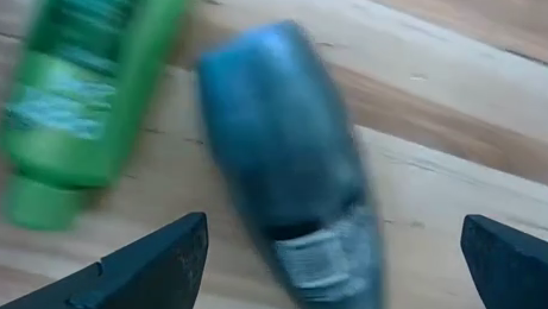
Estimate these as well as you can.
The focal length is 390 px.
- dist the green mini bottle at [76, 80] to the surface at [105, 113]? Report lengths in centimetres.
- 1.2 centimetres
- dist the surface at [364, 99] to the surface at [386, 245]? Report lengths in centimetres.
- 6.2 centimetres
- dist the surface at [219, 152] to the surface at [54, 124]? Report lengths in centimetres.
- 5.1 centimetres
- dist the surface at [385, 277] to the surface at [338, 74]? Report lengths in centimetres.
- 8.8 centimetres
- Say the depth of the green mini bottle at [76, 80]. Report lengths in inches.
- 4.7 inches
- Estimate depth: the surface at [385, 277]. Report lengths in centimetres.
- 16.1 centimetres
